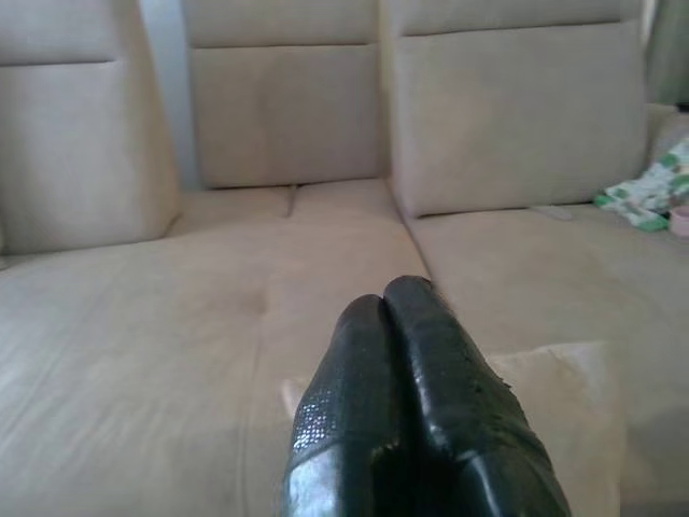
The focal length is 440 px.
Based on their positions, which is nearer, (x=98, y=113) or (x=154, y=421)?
(x=154, y=421)

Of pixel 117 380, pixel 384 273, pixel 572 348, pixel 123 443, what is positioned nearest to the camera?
pixel 572 348

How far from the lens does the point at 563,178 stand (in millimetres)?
981

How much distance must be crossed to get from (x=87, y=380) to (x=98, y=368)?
23 mm

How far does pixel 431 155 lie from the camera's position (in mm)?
959

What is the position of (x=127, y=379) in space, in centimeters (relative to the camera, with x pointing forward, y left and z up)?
(58.9, 29.7, -16.4)

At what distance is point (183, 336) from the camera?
2.201 ft

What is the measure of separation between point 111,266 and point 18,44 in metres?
0.481

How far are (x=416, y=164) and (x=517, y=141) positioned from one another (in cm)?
22.9

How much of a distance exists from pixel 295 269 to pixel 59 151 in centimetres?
55.3

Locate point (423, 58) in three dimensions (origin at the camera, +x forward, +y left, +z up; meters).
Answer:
(0.935, -0.164, 0.428)

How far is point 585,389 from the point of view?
0.352 m

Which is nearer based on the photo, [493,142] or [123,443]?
[123,443]

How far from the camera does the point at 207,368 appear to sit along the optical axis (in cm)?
60.3

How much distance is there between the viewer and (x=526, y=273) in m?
0.811

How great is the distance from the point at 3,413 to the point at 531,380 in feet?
2.055

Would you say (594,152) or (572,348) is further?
(594,152)

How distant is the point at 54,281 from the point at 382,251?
62.2 centimetres

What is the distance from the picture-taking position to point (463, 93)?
0.942 metres

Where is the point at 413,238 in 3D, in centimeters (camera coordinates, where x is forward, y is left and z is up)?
(95.5, -14.5, 4.3)

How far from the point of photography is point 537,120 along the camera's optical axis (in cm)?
95.5

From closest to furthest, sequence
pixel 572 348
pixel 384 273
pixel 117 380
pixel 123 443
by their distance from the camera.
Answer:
pixel 572 348
pixel 123 443
pixel 117 380
pixel 384 273

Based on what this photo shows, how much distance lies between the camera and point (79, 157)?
2.948 feet
